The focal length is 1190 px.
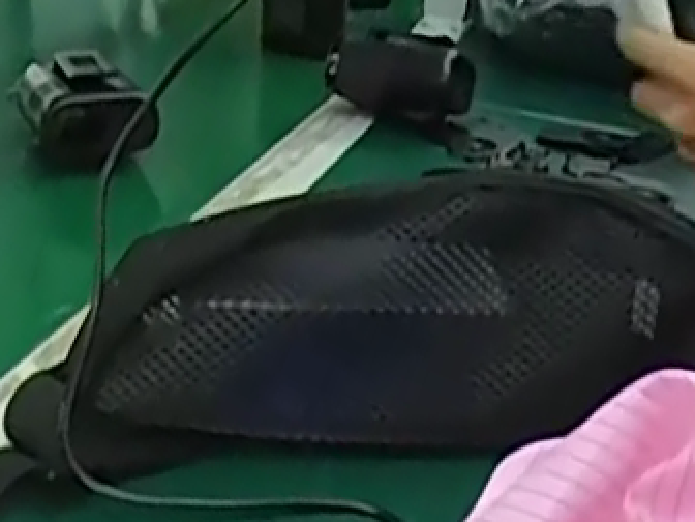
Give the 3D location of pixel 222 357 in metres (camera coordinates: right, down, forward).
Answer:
(-0.046, 0.035, 0.438)

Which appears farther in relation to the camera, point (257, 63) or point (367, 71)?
point (257, 63)

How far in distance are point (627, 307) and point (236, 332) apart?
14.9cm

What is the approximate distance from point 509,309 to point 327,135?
12.42 inches

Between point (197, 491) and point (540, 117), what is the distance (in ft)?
1.45

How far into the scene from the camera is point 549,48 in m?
0.90

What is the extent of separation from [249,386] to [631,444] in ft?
0.64

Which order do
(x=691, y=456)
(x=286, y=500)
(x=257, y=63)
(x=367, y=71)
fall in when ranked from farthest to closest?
(x=257, y=63)
(x=367, y=71)
(x=286, y=500)
(x=691, y=456)

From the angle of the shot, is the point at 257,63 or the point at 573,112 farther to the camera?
the point at 257,63

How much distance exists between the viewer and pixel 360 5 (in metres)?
1.01

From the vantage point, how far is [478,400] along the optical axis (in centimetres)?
45.2

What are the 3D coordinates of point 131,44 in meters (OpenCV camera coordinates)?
(-0.266, -0.266, 1.475)

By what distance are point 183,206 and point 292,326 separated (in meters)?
0.66

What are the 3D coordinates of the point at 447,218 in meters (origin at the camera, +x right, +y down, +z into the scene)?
(0.037, -0.016, 0.441)

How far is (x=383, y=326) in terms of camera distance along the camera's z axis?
44.8cm

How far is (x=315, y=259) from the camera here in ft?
1.45

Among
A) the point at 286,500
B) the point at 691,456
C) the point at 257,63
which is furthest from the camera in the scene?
the point at 257,63

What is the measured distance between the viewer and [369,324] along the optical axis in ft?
1.47

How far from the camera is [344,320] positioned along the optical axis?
0.45m

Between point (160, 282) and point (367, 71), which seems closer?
point (160, 282)

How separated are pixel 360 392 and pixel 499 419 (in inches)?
2.13

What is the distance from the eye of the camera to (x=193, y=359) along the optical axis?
437 millimetres

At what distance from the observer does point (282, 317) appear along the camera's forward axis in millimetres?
439
